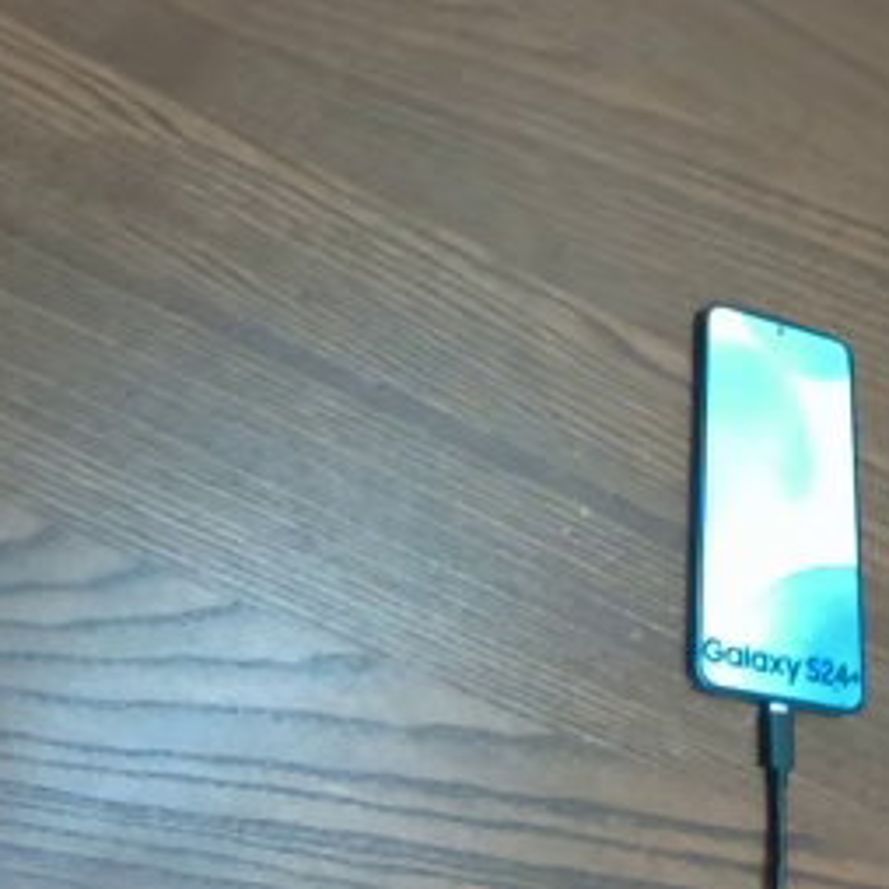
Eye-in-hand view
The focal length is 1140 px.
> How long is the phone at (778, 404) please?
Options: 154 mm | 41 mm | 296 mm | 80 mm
154 mm
